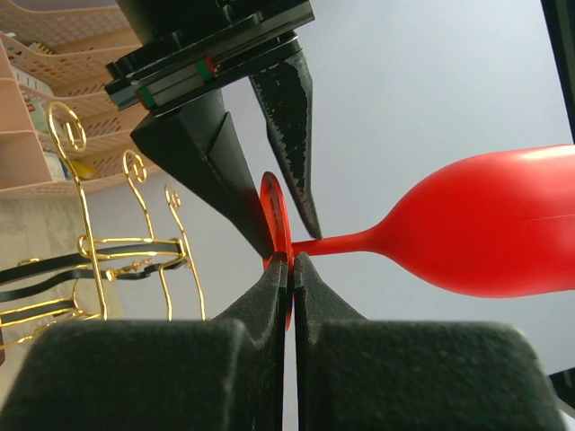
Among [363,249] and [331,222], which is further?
[331,222]

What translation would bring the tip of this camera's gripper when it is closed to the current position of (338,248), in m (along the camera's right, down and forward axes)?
(0.023, -0.002, 0.022)

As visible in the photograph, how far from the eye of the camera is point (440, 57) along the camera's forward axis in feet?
2.79

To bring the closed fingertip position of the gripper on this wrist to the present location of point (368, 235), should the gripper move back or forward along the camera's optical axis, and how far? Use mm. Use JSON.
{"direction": "forward", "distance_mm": 26}

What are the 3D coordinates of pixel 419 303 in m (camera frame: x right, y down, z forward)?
(0.328, 0.218, 0.917)

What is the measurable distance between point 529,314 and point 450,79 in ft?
2.17

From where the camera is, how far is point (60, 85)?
771 millimetres

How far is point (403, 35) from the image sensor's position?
2.750 ft

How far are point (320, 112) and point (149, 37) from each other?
0.73m

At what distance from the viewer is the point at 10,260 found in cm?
53.5

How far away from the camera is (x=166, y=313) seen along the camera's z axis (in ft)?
2.80

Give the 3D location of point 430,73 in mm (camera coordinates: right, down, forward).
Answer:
(334, -358, 851)

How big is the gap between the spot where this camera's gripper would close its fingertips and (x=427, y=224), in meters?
0.07

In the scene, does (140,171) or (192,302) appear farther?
(192,302)

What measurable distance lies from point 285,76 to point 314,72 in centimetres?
75.9

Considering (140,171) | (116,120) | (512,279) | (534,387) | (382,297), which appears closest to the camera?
(534,387)

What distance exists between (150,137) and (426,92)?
0.86 m

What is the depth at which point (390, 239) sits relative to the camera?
0.17 m

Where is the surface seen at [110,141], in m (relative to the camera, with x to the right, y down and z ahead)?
(-0.384, -0.166, 0.736)

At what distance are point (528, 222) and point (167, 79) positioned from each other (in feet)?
0.54

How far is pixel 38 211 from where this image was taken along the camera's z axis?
0.64 meters

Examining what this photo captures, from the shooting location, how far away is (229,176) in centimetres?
15.3

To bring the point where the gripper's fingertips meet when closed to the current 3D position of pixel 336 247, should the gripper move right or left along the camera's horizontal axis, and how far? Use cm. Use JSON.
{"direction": "right", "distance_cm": 2.2}

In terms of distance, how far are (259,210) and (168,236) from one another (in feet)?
2.41

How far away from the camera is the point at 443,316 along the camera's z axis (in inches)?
36.46

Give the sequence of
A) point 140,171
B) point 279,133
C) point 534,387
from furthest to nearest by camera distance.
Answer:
point 140,171, point 279,133, point 534,387

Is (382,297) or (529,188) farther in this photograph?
(382,297)
